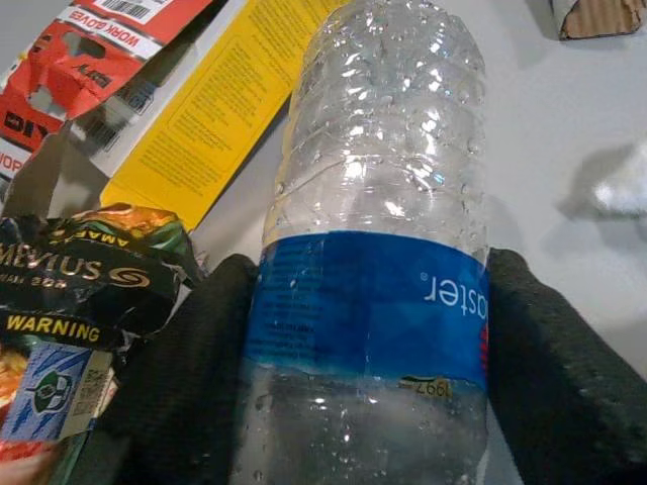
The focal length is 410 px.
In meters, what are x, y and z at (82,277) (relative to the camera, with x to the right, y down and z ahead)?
(-0.056, 0.007, 0.095)

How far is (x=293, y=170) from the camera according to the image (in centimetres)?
9.0

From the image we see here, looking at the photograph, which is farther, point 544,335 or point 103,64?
point 103,64

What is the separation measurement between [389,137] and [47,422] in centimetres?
9.2

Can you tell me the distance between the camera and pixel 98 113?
12.2 centimetres

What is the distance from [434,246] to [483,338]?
19 millimetres

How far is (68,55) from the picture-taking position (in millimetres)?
123

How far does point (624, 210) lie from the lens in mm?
112

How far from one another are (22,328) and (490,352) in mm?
97

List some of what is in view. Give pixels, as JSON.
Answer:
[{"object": "clear bottle", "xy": [379, 254]}]

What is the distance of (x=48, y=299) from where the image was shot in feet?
0.296

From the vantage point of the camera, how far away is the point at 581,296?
10.3 cm

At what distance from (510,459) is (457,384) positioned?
3.3cm

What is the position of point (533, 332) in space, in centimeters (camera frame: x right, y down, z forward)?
(3.5, 1.5, 6.9)

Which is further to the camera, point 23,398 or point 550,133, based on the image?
point 550,133

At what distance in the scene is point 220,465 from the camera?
69 mm

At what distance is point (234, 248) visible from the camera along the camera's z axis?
13.9cm

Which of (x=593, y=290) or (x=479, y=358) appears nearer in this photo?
(x=479, y=358)
